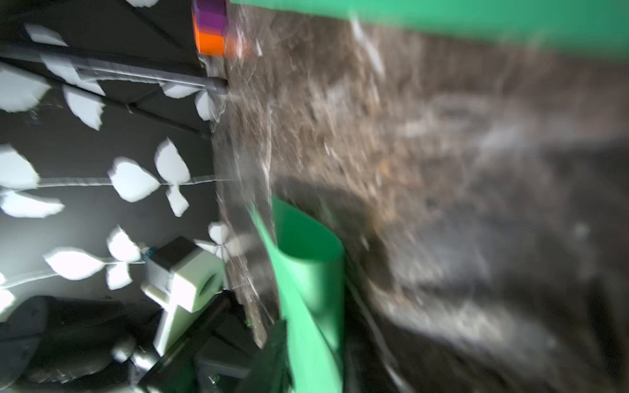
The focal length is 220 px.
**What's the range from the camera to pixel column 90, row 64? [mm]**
The camera is 260 mm from pixel column 90, row 64.

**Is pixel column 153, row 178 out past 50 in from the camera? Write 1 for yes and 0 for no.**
0

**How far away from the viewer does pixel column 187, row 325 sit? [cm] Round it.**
I'd say 19 cm.

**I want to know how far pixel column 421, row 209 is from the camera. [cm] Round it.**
It's roughly 6 cm from the lens.

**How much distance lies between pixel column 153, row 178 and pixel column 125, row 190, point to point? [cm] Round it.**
Somewhere around 7 cm.

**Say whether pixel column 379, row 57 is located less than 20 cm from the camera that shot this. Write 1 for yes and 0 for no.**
1

